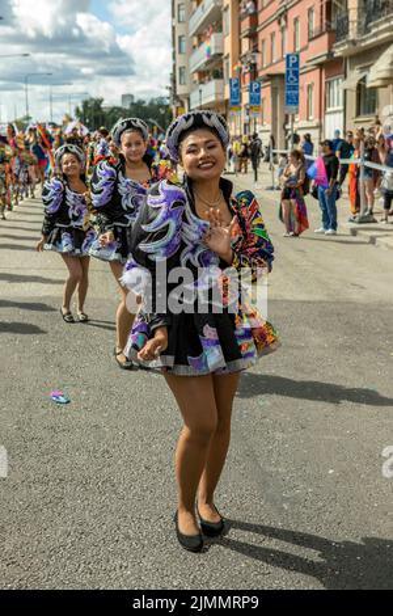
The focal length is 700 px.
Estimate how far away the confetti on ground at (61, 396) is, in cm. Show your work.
Edge pixels: (50, 396), (70, 400)
Actual span ≈ 15.3 cm
Span in pixels = √((70 − 50)² + (400 − 396)²) = 20 px
Distance from the camera = focal length × actual span / span in pixels = 700 × 15.3 / 20 = 535.5 cm
